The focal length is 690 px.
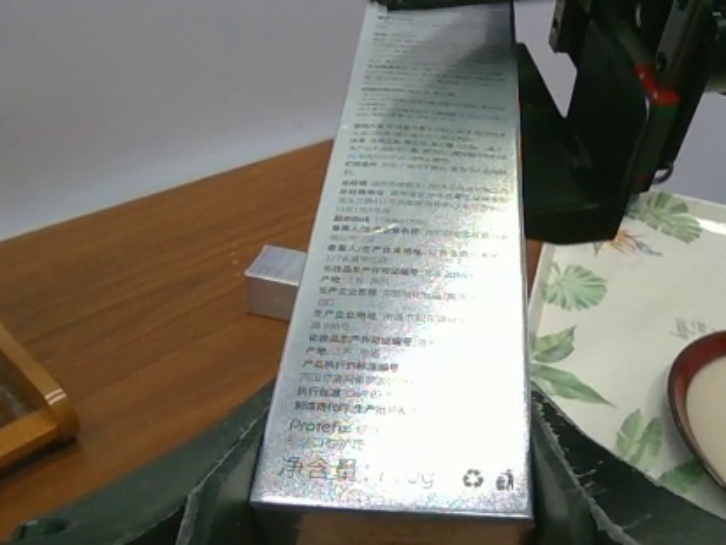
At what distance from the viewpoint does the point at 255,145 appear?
0.790 m

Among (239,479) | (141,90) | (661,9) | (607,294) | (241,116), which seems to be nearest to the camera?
(239,479)

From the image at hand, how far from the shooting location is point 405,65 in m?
0.178

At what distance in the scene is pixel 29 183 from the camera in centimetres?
63.8

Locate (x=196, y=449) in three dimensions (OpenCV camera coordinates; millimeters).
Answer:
(-25, 27, 106)

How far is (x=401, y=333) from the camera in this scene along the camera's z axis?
0.400ft

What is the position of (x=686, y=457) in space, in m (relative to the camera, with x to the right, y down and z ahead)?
(0.214, 0.123, 0.429)

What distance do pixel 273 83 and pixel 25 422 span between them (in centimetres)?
47.1

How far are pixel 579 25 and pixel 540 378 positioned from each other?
296 mm

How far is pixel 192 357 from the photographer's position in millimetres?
501

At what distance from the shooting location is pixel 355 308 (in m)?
0.126

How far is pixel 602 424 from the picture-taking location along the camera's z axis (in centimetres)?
45.1

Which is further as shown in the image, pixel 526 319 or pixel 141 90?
pixel 141 90

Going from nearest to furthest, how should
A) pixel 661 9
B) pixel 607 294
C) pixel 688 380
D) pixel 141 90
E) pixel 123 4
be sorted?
pixel 661 9 → pixel 688 380 → pixel 607 294 → pixel 123 4 → pixel 141 90

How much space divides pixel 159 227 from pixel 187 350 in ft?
0.571

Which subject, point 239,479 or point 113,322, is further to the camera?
point 113,322

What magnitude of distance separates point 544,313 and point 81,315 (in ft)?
1.169

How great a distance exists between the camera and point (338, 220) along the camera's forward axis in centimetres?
14.2

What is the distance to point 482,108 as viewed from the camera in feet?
0.539

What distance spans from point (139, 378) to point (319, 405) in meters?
0.397

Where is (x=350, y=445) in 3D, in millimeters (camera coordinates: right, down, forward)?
(-2, 27, 108)

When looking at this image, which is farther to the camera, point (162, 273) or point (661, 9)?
point (162, 273)
